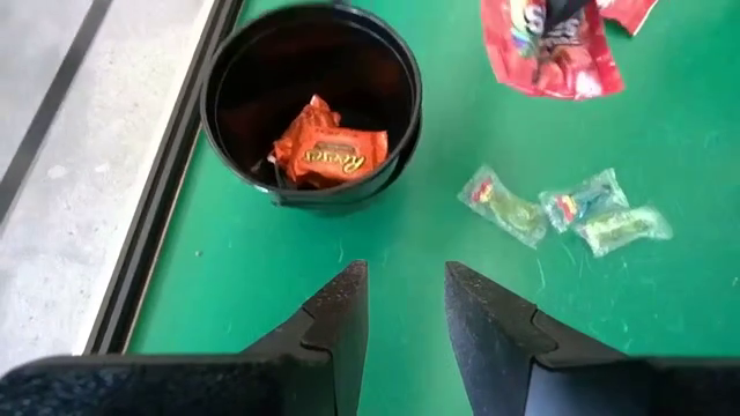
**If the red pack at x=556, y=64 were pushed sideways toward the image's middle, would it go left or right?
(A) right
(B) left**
B

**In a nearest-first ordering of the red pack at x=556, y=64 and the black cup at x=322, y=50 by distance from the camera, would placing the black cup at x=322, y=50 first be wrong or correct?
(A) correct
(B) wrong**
B

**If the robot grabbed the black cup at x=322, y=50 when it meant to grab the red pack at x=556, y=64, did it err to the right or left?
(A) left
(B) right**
A

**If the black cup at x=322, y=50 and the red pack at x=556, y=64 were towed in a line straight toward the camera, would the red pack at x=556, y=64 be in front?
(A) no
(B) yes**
B

